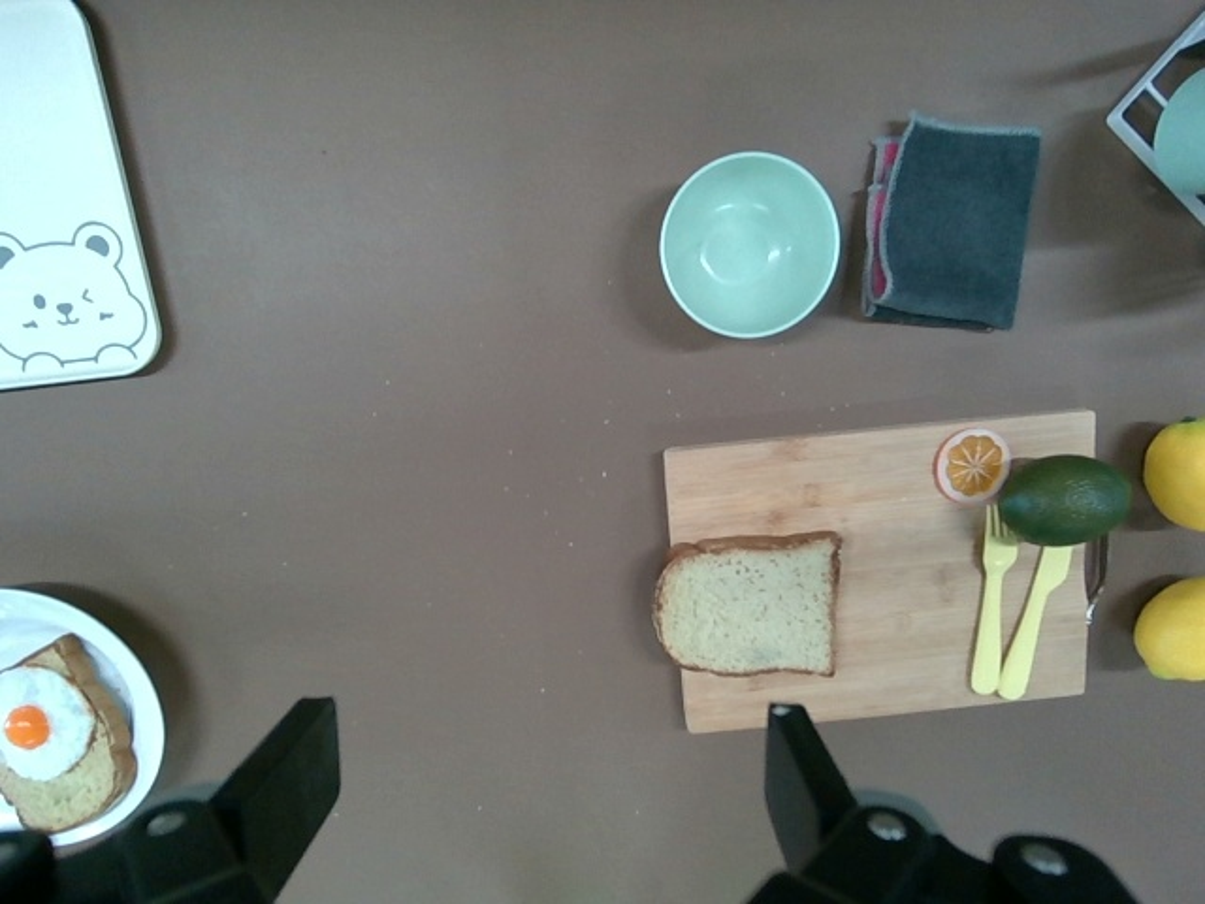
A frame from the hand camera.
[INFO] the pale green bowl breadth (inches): 4.7
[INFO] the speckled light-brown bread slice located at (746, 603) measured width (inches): 5.5
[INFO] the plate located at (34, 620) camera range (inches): 22.8
